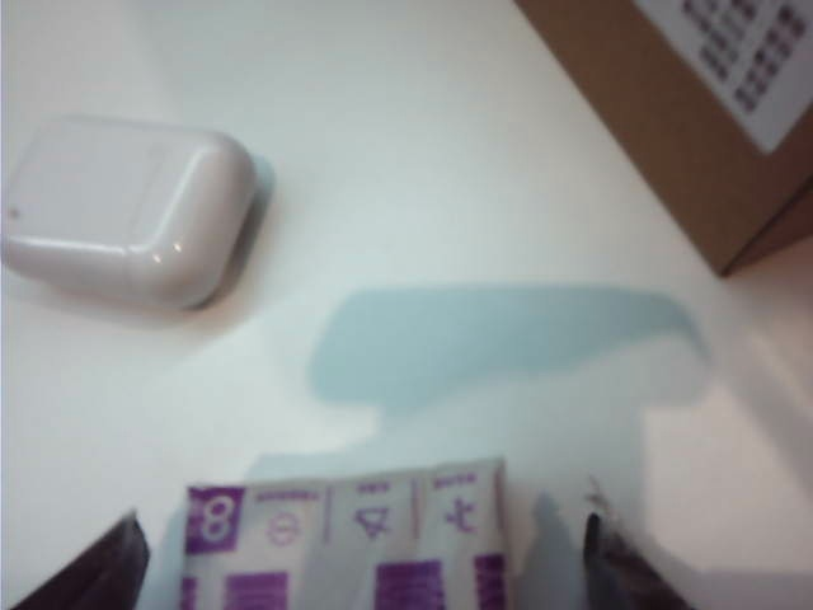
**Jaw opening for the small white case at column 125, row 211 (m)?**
0.049 metres, roughly.

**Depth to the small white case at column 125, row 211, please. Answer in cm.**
I'd say 12.1 centimetres.

